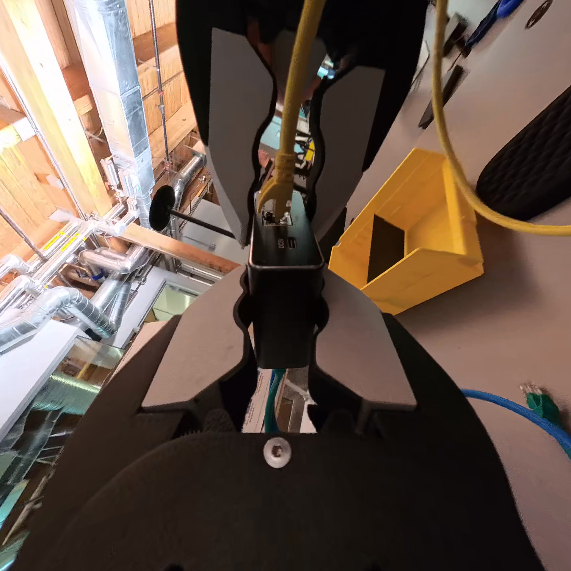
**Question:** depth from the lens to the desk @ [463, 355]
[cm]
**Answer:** 28.6

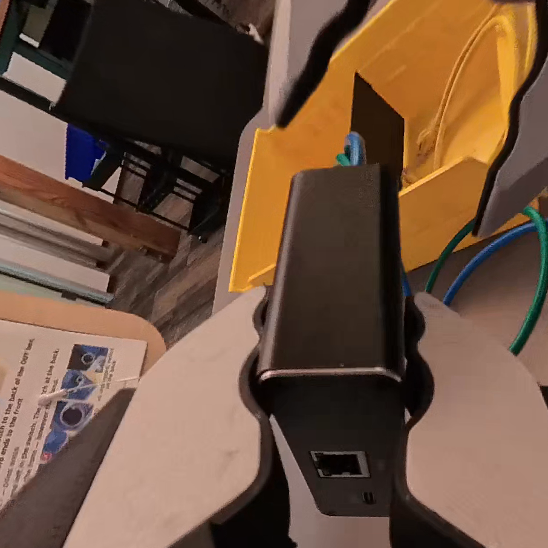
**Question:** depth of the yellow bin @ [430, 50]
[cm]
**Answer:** 45.8

